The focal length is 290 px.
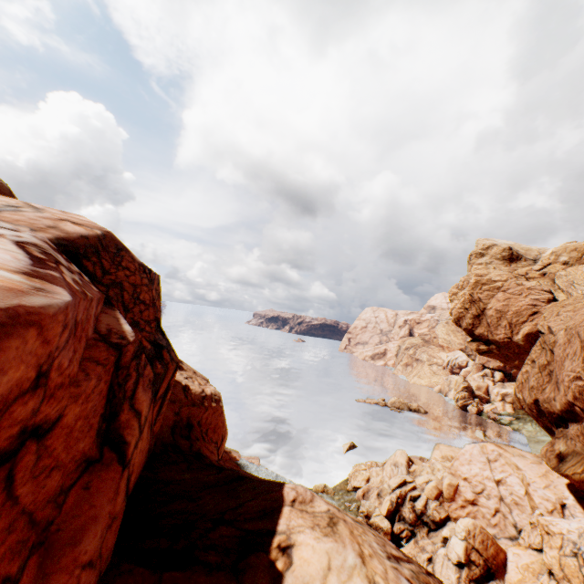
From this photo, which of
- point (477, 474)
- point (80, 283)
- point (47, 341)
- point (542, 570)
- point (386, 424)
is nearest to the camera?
point (47, 341)

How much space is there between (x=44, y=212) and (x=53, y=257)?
5122 millimetres

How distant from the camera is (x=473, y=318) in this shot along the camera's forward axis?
2207 inches

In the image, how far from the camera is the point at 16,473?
4.25 meters

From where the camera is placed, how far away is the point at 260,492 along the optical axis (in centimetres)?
930

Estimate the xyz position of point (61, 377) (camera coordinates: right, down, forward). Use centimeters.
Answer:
(-367, 136, 465)

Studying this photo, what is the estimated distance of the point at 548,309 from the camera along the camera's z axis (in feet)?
88.2

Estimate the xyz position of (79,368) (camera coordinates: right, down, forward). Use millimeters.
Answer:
(-4183, 1502, 5758)

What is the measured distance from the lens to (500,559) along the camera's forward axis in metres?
23.1

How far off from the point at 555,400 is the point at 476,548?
13.3 meters

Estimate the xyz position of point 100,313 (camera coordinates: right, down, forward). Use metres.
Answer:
(-5.02, 0.56, 7.66)

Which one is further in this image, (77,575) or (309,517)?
(309,517)

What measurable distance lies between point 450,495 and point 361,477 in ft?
32.9

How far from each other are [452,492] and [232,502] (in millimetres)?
29880

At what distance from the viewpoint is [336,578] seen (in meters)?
6.78

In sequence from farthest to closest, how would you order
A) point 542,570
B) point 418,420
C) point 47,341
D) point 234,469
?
1. point 418,420
2. point 542,570
3. point 234,469
4. point 47,341

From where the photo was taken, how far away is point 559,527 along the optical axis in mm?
20922

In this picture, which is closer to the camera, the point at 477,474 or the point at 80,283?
the point at 80,283

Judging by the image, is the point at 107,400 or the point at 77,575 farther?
the point at 107,400

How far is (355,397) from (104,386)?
258 ft

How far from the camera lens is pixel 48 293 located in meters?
4.21

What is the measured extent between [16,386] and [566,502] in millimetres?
35092

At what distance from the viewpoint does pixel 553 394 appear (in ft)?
70.5
